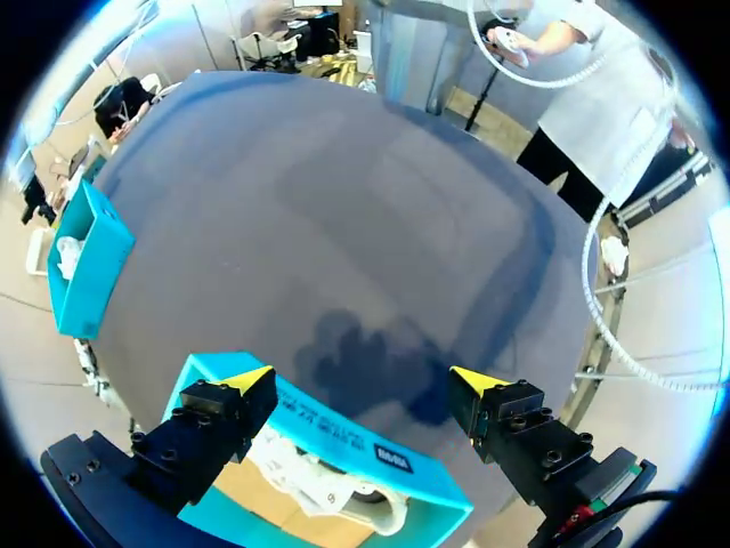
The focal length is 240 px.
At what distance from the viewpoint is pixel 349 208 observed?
40.2 centimetres

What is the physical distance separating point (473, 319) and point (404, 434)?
0.22 m

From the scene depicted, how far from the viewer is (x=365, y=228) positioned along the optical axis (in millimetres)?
393

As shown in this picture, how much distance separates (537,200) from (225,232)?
0.67 meters

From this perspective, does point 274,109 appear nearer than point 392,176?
No

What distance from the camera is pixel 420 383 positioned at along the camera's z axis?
33.5 centimetres

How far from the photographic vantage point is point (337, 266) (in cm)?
37.5

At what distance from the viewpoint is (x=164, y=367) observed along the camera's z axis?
0.32m

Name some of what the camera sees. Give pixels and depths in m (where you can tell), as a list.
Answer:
- white shoe (324, 488)
- teal box (341, 440): 0.232 m

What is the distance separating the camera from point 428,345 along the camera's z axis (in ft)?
1.15

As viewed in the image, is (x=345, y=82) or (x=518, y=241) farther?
(x=345, y=82)

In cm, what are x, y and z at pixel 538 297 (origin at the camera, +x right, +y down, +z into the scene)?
(34.0, 3.5, 37.7)

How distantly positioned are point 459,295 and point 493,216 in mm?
184

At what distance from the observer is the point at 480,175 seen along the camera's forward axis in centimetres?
43.8

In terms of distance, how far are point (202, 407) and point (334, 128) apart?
0.54 metres

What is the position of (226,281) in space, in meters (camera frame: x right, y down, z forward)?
(-0.231, 0.003, 0.362)

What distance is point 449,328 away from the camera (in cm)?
35.8

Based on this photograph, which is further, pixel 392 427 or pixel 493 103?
pixel 493 103
